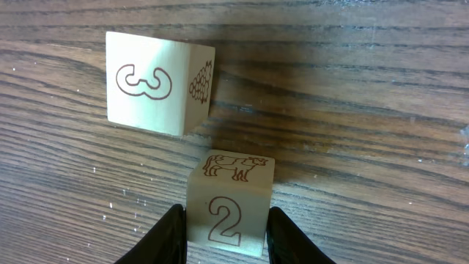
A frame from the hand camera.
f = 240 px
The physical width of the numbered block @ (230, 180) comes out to 3.0 centimeters.
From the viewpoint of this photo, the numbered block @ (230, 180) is 8.6 centimeters away.
